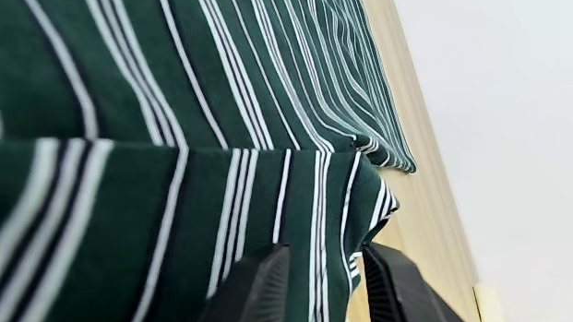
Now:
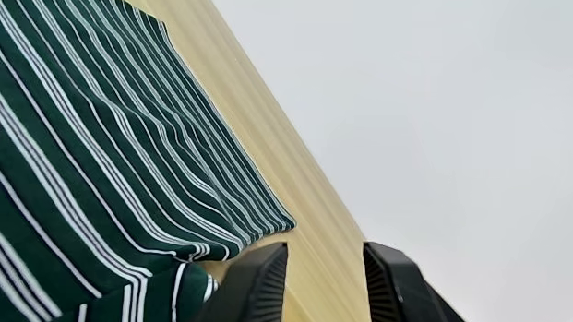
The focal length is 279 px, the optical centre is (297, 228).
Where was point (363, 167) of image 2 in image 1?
[514, 142]
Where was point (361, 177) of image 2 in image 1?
[507, 154]
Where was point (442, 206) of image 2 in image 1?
out of view
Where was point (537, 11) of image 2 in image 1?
out of view
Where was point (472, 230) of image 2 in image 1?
out of view
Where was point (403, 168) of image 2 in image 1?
[570, 155]
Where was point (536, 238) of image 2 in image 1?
out of view
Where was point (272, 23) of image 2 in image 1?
out of view
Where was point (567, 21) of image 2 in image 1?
out of view
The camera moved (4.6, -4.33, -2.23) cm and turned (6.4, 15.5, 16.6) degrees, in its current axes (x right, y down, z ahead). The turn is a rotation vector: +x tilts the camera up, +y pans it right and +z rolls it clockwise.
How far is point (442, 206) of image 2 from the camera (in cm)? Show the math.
Same point in image 1: out of view, so can't triangulate
Estimated depth ≈ 64.0 cm
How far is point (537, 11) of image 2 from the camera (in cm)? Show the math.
Same point in image 1: out of view, so can't triangulate
Estimated depth ≈ 52.4 cm
